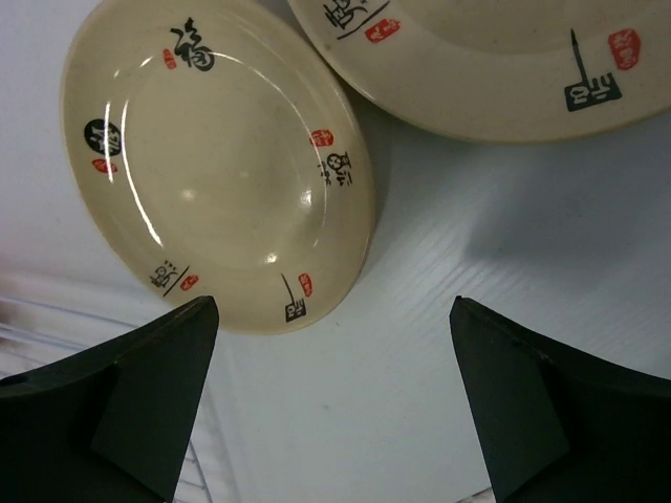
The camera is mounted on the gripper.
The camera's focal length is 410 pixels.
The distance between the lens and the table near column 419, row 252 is 16.6 cm.
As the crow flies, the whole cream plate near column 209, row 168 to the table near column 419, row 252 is 9.8 cm.
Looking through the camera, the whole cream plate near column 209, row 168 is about 18.2 cm away.
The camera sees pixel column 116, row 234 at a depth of 20.8 cm.
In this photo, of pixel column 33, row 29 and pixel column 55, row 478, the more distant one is pixel column 33, row 29.
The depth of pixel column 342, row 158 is 14.9 cm.
